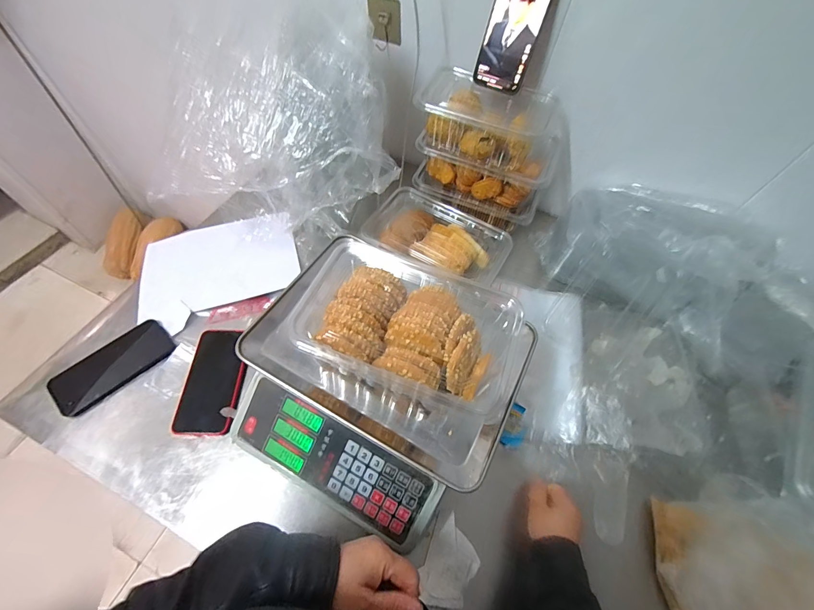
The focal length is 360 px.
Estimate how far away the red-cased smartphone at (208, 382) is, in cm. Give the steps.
Edges: (230, 330), (198, 435)
Physical size across the view ≈ 16.8 cm
Size in the image = √((230 - 198)² + (435 - 330)²) = 110 px
Depth = focal length · physical size / size in the image = 360 · 16.8 / 110 = 55.0 cm
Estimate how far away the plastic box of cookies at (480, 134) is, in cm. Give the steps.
Edges: (415, 101), (561, 144)
Physical size across the view ≈ 26.5 cm
Size in the image = √((561 - 415)² + (144 - 101)²) = 152 px
Depth = focal length · physical size / size in the image = 360 · 26.5 / 152 = 62.8 cm
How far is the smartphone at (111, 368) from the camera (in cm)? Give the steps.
Edges: (55, 405), (168, 333)
Physical size across the view ≈ 20.6 cm
Size in the image = √((168 - 55)² + (405 - 333)²) = 134 px
Depth = focal length · physical size / size in the image = 360 · 20.6 / 134 = 55.3 cm
